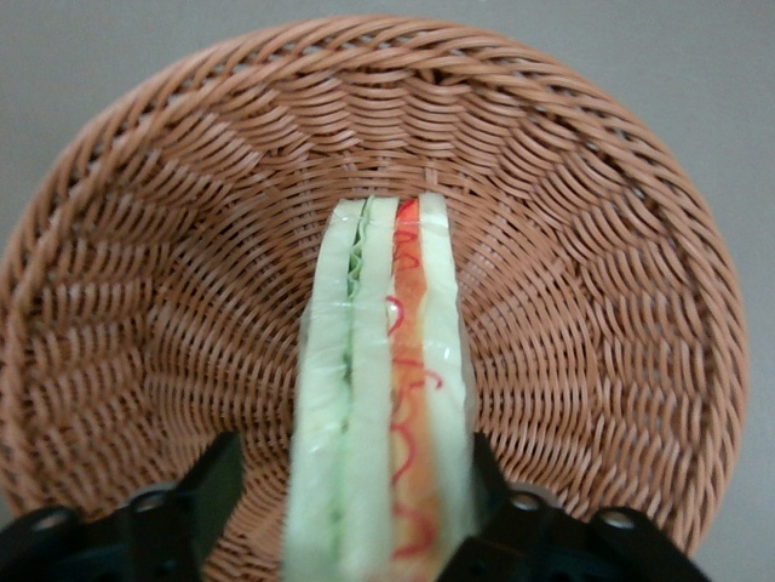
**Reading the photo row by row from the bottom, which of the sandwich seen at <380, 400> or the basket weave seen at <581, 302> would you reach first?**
The sandwich

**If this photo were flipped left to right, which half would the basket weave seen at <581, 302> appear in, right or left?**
Left

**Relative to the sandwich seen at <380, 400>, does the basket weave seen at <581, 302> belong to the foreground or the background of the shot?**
The background

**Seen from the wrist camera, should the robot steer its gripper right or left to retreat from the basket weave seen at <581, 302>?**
Left

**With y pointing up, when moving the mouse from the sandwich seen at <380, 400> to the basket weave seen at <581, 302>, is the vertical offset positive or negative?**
Positive

